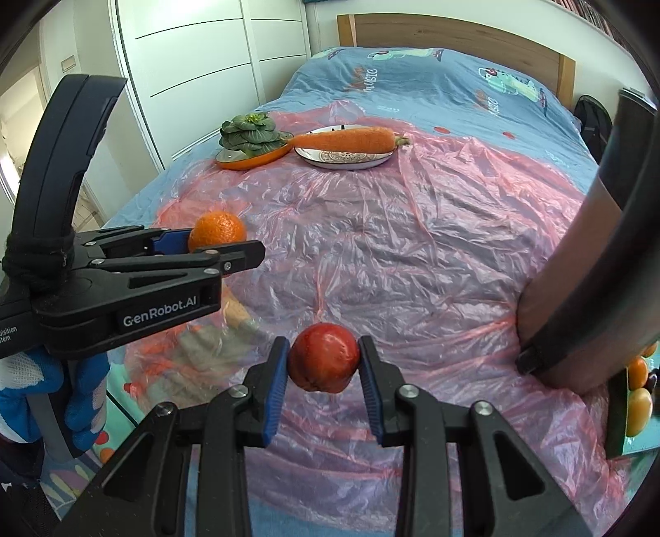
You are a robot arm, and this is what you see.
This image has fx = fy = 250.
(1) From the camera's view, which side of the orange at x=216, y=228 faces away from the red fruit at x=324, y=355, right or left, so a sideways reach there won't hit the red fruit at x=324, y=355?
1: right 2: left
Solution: 2
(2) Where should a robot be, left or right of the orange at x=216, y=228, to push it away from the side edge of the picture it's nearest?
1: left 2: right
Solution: 1
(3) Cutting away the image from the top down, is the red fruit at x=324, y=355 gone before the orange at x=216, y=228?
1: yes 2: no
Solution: 2
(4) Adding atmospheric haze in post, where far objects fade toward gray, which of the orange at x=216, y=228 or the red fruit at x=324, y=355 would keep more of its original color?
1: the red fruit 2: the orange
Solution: 1
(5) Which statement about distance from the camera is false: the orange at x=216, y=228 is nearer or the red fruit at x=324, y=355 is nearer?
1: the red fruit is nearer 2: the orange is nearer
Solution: 2
